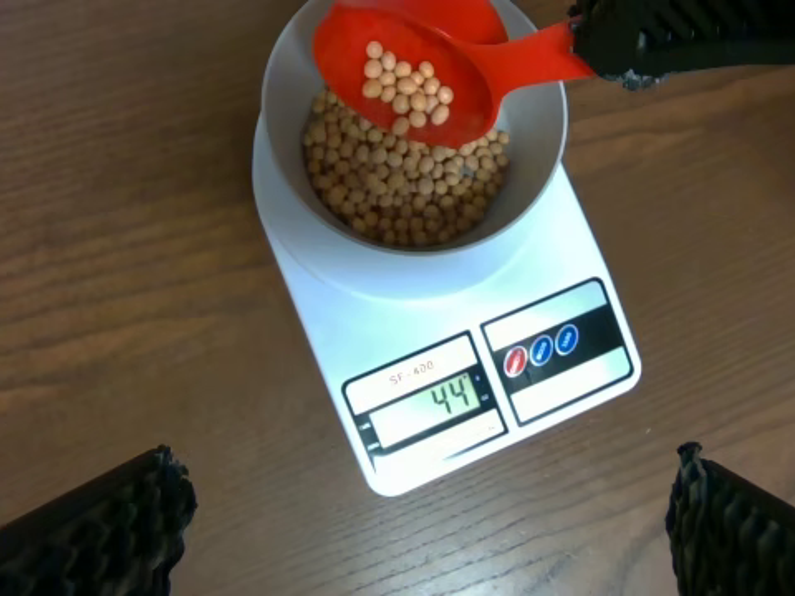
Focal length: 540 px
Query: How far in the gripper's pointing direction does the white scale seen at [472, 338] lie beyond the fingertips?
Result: It's 15.9cm.
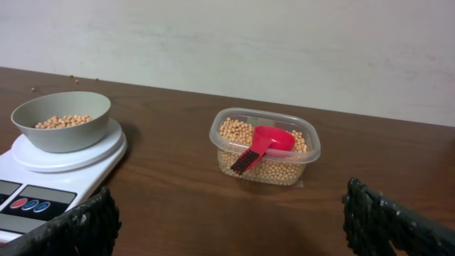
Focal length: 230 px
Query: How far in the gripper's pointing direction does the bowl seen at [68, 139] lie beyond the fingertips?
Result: It's 18.7cm.
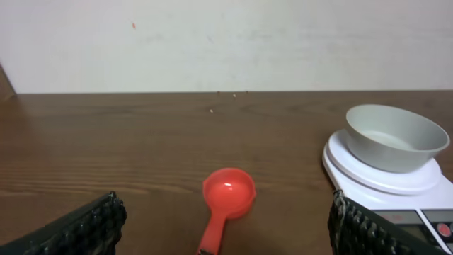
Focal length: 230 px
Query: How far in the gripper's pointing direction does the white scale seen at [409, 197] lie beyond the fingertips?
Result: It's 14.1cm.
